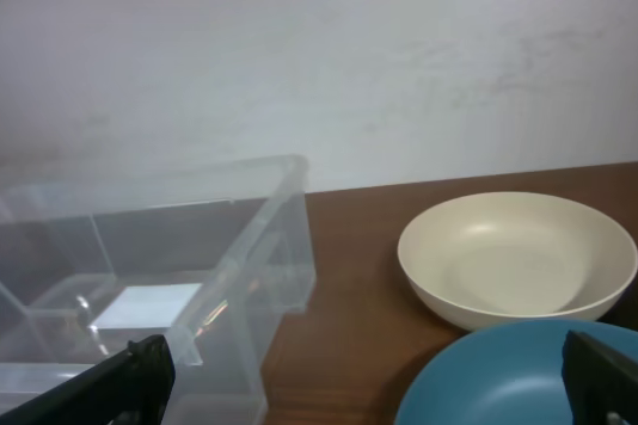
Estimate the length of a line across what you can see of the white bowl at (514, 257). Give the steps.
Real size ~ 19.3 cm
Edges: (403, 267), (636, 248)
Apparent size = sqrt((636 - 403)**2 + (267 - 248)**2) = 234 px
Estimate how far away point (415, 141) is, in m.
0.59
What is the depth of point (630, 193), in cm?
48.5
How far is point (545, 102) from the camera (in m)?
0.55
